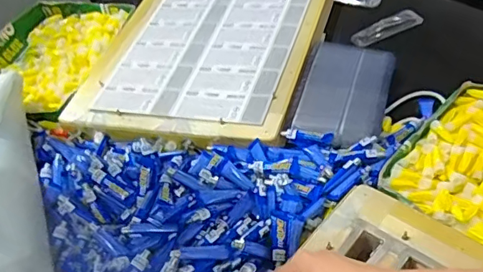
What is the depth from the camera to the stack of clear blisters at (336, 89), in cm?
60.0
